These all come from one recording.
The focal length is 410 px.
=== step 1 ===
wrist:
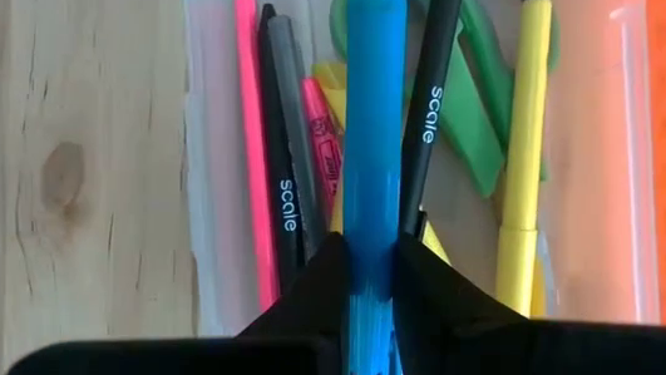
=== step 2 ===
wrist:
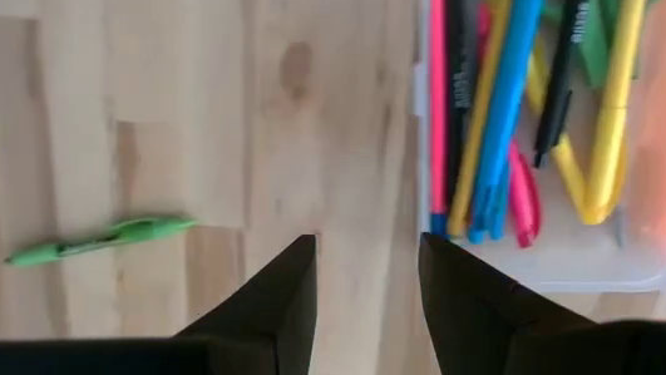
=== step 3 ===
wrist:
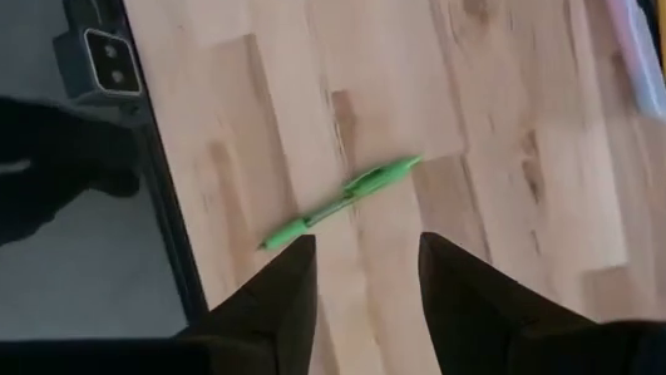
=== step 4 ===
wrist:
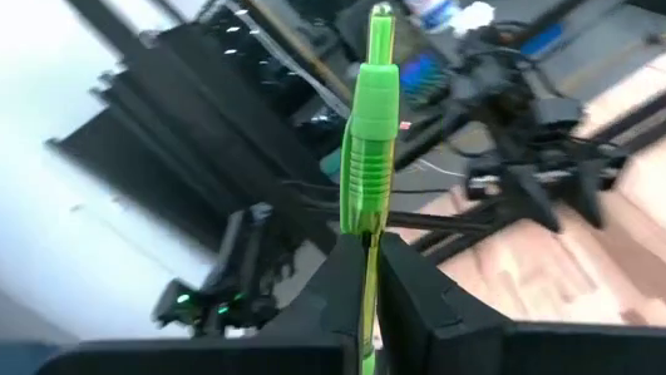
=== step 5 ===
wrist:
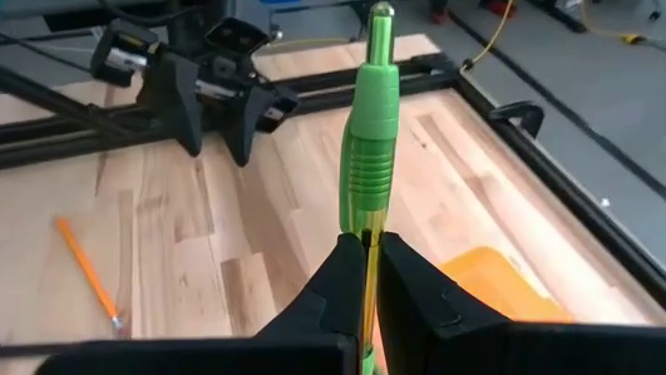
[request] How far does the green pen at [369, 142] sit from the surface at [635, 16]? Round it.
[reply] 392 centimetres.
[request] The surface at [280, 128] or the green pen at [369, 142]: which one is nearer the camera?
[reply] The green pen at [369, 142].
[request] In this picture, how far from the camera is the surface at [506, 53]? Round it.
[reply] 264 centimetres.
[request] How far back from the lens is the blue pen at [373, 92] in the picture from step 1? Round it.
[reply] 9 centimetres.
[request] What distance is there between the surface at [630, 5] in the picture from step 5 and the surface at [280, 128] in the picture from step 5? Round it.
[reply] 380 centimetres.
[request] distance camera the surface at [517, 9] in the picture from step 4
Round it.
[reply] 92 centimetres.
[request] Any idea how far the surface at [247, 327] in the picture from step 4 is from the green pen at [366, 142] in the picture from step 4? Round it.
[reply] 79 centimetres.
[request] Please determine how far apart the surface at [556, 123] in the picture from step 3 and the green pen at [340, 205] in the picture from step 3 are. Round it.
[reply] 16 centimetres.
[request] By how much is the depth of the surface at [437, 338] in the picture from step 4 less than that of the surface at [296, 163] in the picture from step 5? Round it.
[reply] 48 centimetres.
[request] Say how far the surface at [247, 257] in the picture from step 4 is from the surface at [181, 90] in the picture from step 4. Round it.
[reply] 41 centimetres.
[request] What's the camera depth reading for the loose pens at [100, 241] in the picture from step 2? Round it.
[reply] 26 centimetres.
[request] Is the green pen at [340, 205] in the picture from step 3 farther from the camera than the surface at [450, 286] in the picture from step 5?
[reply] Yes.
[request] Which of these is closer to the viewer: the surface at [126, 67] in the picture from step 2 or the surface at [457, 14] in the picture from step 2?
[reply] The surface at [457, 14] in the picture from step 2.
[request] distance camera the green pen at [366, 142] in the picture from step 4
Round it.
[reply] 10 centimetres.
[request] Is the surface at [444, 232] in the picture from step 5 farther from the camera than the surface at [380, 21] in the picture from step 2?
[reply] Yes.
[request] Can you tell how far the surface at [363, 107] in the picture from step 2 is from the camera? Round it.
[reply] 24 centimetres.
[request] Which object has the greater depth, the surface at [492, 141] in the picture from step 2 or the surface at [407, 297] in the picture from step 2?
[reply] The surface at [407, 297] in the picture from step 2.
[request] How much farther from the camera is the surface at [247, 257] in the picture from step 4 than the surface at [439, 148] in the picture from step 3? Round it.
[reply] 59 centimetres.
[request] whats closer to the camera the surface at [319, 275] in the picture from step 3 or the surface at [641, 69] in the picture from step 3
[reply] The surface at [641, 69] in the picture from step 3.
